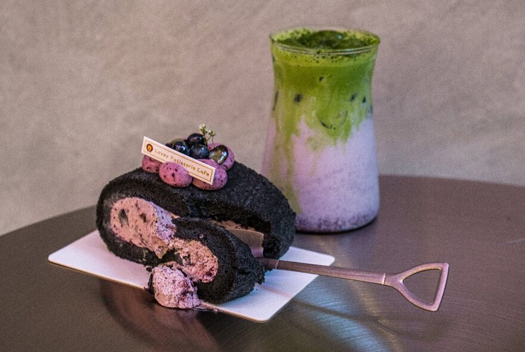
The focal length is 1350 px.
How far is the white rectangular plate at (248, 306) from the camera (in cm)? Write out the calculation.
Edges: (47, 258), (314, 279)
Physical size across the line of sight ≈ 16.0 cm
Size in the image = √((314 − 47)² + (279 − 258)²) = 268 px
Distance from the camera = focal length × physical size ÷ size in the image = 1350 × 16.0 ÷ 268 = 80.6 cm
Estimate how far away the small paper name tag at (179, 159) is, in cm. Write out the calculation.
Edges: (142, 144), (214, 177)
Physical size across the line of sight ≈ 4.7 cm
Size in the image = √((214 − 142)² + (177 − 144)²) = 79 px
Distance from the camera = focal length × physical size ÷ size in the image = 1350 × 4.7 ÷ 79 = 80.3 cm
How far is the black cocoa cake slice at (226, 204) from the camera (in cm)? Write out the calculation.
Edges: (96, 207), (295, 212)
Physical size across the line of sight ≈ 12.0 cm
Size in the image = √((295 − 96)² + (212 − 207)²) = 199 px
Distance from the camera = focal length × physical size ÷ size in the image = 1350 × 12.0 ÷ 199 = 81.4 cm
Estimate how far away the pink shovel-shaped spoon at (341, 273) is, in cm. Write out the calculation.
Edges: (231, 232), (448, 269)
Physical size across the line of sight ≈ 12.4 cm
Size in the image = √((448 − 231)² + (269 − 232)²) = 220 px
Distance from the camera = focal length × physical size ÷ size in the image = 1350 × 12.4 ÷ 220 = 76.1 cm
